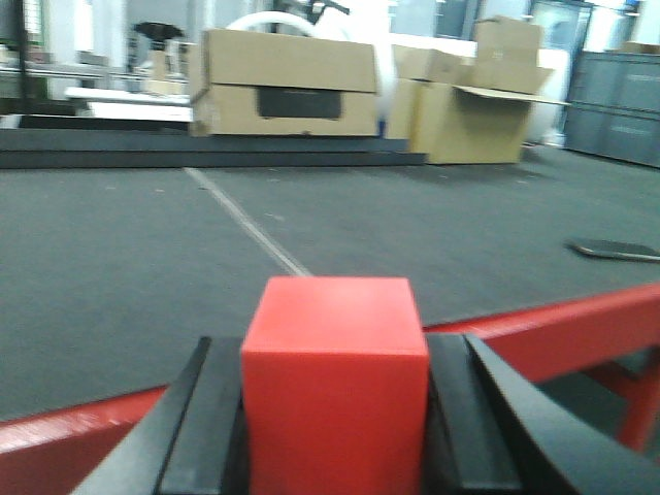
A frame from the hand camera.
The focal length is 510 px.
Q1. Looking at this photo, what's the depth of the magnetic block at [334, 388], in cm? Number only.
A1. 9

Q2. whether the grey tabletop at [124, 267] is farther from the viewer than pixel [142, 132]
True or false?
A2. false

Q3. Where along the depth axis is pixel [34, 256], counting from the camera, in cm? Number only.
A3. 73

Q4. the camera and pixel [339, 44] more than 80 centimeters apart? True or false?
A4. true

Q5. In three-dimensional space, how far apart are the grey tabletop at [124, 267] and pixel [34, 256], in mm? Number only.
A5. 132

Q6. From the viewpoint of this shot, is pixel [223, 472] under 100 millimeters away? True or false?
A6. true

